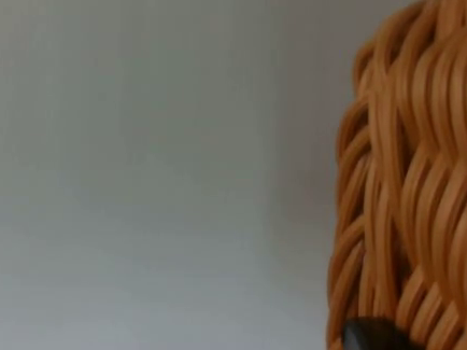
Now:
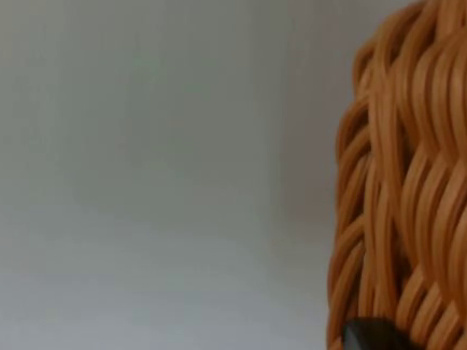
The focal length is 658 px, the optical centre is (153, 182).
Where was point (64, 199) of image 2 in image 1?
[36, 188]
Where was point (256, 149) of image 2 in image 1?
[234, 127]
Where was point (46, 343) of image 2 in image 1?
[27, 333]
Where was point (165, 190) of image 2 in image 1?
[141, 174]
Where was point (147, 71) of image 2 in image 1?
[116, 53]
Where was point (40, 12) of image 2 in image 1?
out of view
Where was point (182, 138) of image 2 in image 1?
[156, 120]
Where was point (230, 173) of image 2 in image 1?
[208, 154]
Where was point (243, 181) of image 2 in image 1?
[222, 161]
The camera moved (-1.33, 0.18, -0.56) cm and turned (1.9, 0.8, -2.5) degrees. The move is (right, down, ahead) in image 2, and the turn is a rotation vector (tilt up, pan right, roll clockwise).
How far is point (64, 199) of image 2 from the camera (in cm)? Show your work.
In image 1: (36, 188)
Lens distortion: small
Corrected for the turn = (36, 188) rotated by (-1.9, -0.8, 2.5) degrees = (26, 205)
Parallax in x = 26 - 64 = -38 px
Pixels from centre = 26 - 153 = -127 px
Depth = (focal length * move right - pixels from centre * move ahead) / parallax = (658 * (-1.33) - (-127) * (-0.56)) / (-38) = (-875.14 - 71.12) / (-38) = -946.26 / (-38) = 24.9 cm
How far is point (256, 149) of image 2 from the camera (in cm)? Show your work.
In image 1: (234, 127)
Lens distortion: small
Corrected for the turn = (234, 127) rotated by (-1.9, -0.8, 2.5) degrees = (226, 152)
Parallax in x = 226 - 256 = -30 px
Pixels from centre = 226 - 153 = 73 px
Depth = (focal length * move right - pixels from centre * move ahead) / parallax = (658 * (-1.33) - 73 * (-0.56)) / (-30) = (-875.14 - (-40.88)) / (-30) = -834.26 / (-30) = 27.8 cm
